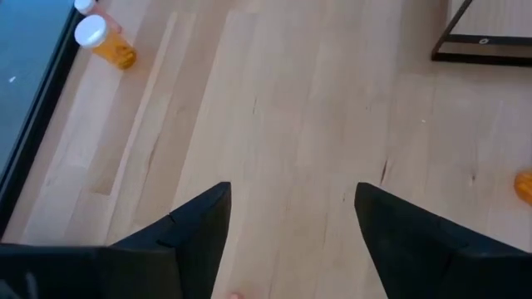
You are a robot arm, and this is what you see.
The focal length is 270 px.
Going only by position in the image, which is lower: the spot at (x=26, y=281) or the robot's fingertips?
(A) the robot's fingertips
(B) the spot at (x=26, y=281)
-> B
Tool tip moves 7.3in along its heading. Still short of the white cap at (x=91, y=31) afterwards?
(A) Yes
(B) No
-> A
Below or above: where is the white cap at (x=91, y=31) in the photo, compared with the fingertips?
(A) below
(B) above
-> B
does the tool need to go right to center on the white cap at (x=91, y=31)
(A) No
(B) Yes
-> A
